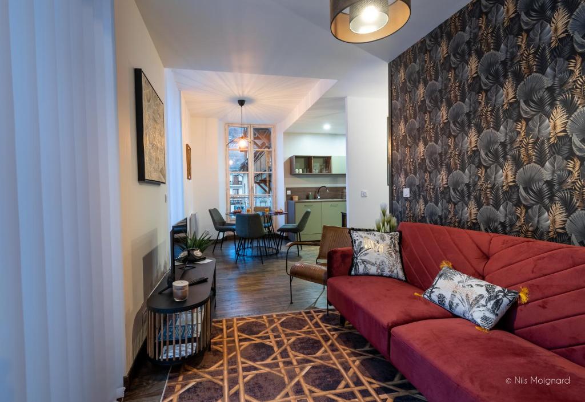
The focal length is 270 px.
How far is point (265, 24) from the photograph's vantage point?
2506 millimetres

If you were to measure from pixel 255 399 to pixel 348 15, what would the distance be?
240 centimetres

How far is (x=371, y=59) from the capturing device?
322 centimetres

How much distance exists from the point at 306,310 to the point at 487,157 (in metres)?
2.10

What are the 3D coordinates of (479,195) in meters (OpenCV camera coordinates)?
(1.49, -0.04, 2.15)

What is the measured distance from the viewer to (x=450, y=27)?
2.37m

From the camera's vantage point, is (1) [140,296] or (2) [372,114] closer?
(1) [140,296]

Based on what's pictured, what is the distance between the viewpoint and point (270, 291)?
10.8 feet

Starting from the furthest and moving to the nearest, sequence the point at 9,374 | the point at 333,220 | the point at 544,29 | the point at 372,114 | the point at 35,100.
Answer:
the point at 333,220 → the point at 372,114 → the point at 544,29 → the point at 35,100 → the point at 9,374

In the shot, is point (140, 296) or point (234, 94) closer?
point (140, 296)

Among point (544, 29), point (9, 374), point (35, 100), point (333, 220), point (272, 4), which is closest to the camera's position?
point (9, 374)

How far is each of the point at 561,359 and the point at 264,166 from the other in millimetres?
6205

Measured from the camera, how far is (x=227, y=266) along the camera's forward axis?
4.38 metres

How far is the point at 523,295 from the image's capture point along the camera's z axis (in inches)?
58.6

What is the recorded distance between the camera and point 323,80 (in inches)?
165

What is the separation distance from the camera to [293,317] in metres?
2.59

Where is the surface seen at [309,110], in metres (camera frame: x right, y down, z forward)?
(0.33, -1.68, 5.02)

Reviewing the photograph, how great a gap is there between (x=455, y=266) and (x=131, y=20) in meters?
3.02

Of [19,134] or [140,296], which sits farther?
[140,296]

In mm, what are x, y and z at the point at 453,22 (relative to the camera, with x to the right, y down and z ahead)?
(1397, -1548, 2330)

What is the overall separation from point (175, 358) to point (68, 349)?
80 centimetres

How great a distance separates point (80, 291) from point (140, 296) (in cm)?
83

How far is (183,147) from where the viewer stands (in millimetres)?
4496
